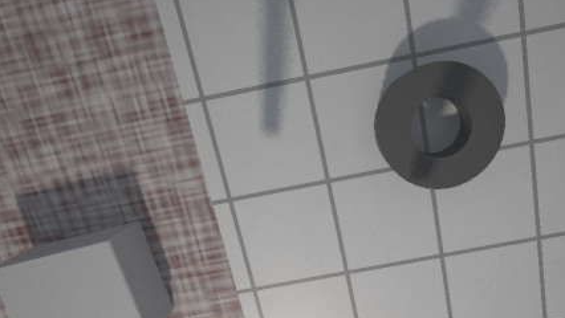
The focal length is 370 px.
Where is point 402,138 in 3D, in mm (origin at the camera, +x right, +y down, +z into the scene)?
(64, -11, 191)

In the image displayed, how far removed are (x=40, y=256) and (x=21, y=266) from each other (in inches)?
0.47

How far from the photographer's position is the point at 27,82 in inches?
9.30

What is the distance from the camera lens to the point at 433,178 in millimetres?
192

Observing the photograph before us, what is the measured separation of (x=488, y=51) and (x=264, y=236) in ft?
0.547

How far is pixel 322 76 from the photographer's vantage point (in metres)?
0.211

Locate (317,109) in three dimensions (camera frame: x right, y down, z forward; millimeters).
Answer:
(21, -28, 214)

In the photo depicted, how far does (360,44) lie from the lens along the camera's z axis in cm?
20.5

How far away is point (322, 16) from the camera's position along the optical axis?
206 millimetres

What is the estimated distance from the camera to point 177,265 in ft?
0.794

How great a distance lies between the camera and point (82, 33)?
22.7 centimetres

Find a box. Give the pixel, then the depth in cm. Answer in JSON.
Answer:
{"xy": [84, 293], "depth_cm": 21.6}

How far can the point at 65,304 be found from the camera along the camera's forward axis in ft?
0.718

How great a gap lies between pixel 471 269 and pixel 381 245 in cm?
5.9
